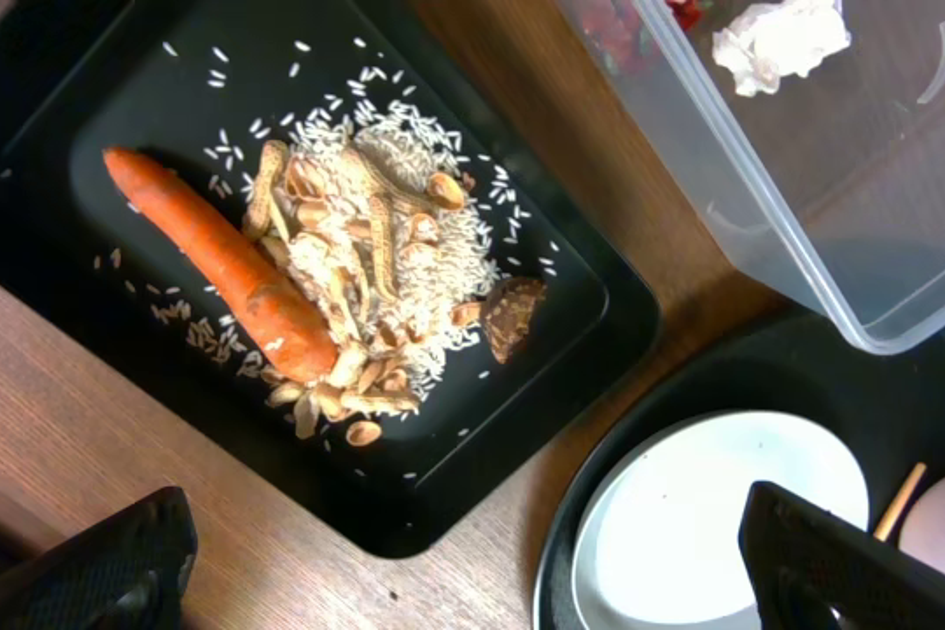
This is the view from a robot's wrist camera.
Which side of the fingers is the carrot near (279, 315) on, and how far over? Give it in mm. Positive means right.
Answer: -84
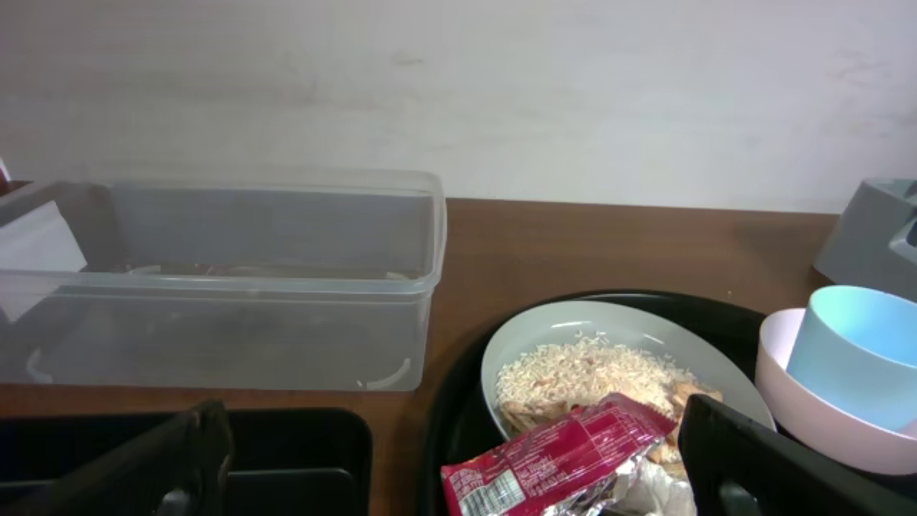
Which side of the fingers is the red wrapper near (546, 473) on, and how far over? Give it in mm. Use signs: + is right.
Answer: 45
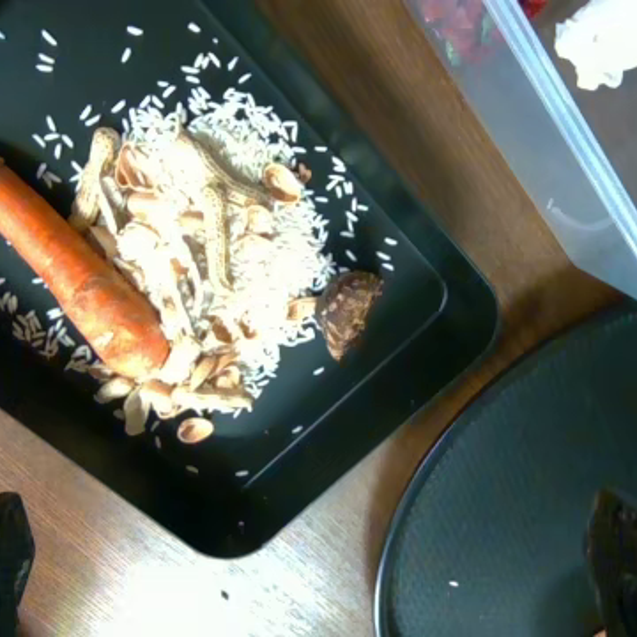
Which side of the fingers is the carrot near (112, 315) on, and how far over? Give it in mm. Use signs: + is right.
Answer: -85
